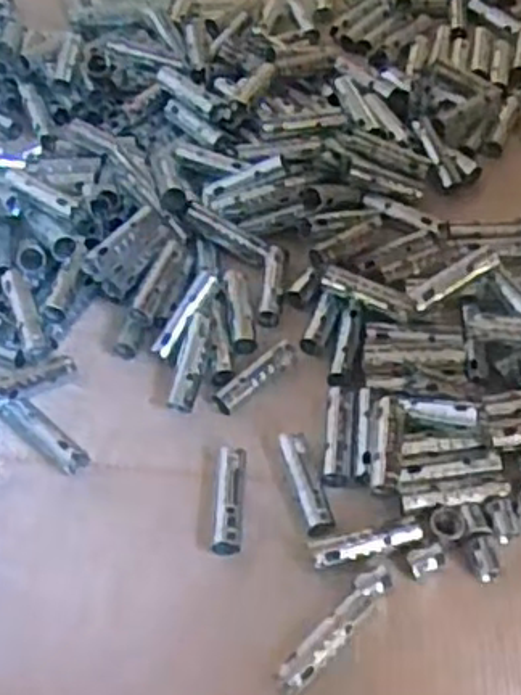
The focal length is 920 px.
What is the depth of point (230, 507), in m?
0.32
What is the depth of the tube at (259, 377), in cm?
35.5
